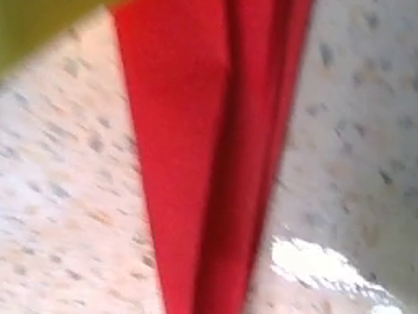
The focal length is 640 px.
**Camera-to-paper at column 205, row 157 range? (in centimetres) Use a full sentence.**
The z-distance from the camera to the paper at column 205, row 157 is 11.4cm.

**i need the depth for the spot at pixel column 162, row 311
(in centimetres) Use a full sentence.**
The depth of the spot at pixel column 162, row 311 is 13.7cm.

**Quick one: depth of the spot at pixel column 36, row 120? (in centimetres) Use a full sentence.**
The depth of the spot at pixel column 36, row 120 is 14.3cm.

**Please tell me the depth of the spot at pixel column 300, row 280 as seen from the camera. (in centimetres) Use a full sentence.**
The scene depth at the spot at pixel column 300, row 280 is 11.4cm.

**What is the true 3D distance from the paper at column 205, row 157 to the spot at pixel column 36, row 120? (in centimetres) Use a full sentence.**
As the crow flies, the paper at column 205, row 157 to the spot at pixel column 36, row 120 is 4.9cm.

